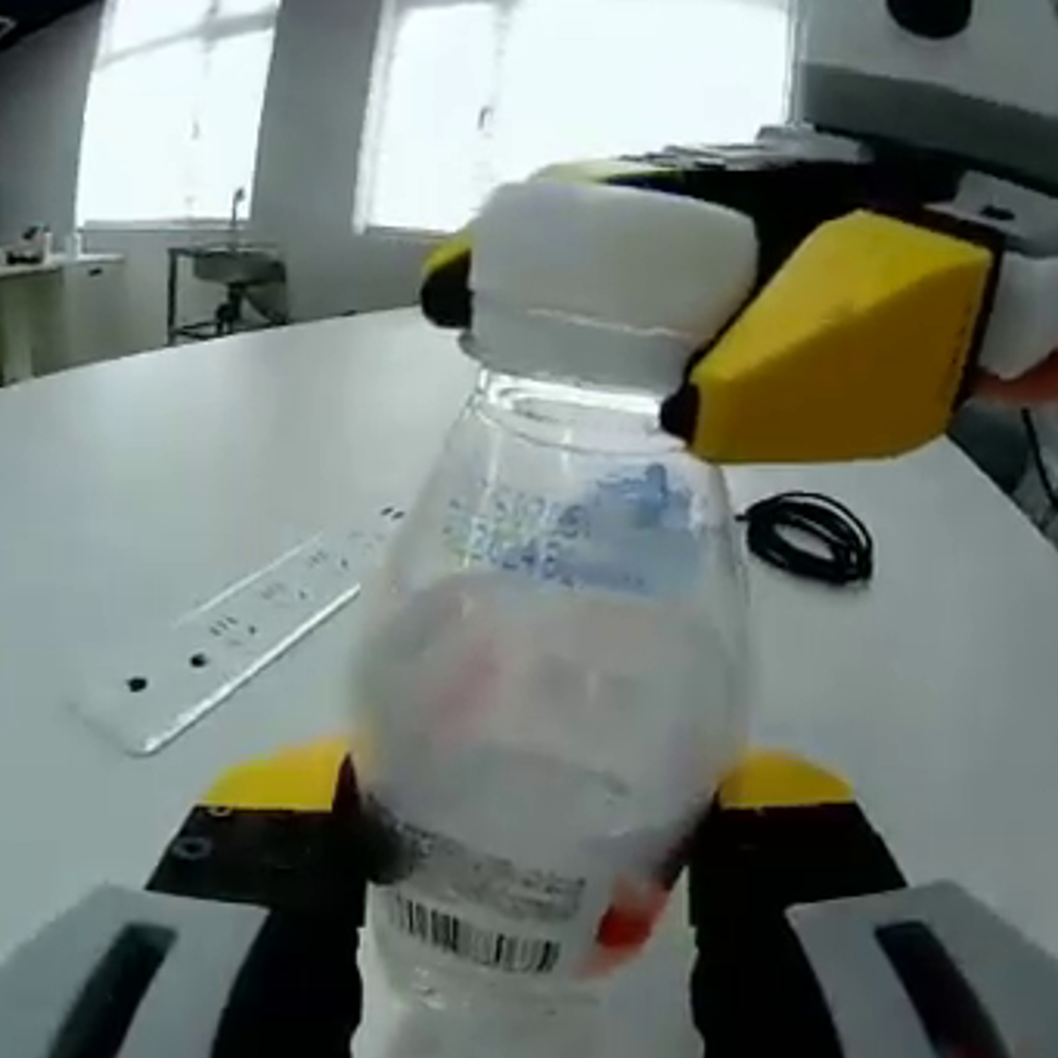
A speaker who always confuses left and right asks for 'the right one' of the white cap at 600,280 and the white power strip in this picture. Which do they actually want, the white cap at 600,280 or the white power strip?
(A) the white cap
(B) the white power strip
B
If the white cap at 600,280 slid into the white power strip, which way would the white power strip get knocked from the camera's view, left or right?
(A) left
(B) right
A
With a gradient filter shading the lower part of the frame, which of the white power strip or the white cap at 600,280 receives heavier shading?
(A) the white cap
(B) the white power strip
B
Suppose a depth sensor's output is colored so far things are bright and near things are dark. Which of the white power strip or the white cap at 600,280 shows up darker?
(A) the white power strip
(B) the white cap
B
